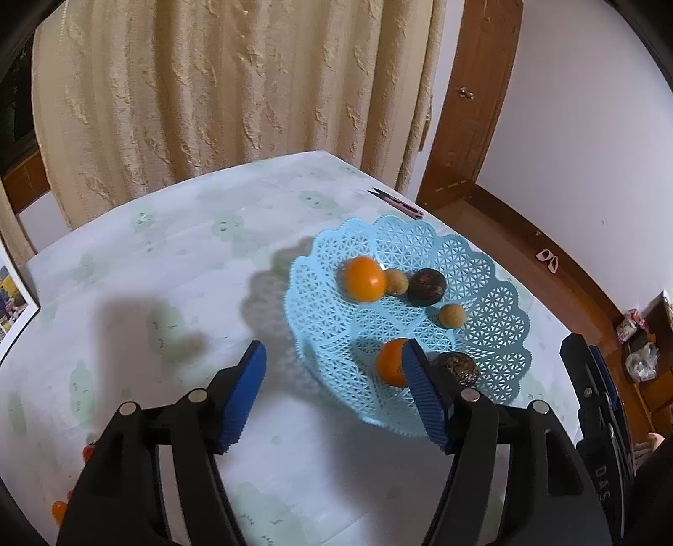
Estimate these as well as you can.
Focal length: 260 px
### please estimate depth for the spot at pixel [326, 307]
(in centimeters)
22.3 centimeters

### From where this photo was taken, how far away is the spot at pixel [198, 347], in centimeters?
19.9 centimeters

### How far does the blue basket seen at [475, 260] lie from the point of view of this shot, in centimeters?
24.6 centimeters

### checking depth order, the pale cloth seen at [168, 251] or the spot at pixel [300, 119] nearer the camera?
The pale cloth seen at [168, 251]

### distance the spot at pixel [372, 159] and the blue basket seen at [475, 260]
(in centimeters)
73.4 centimeters

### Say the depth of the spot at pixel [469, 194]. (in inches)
84.1 inches

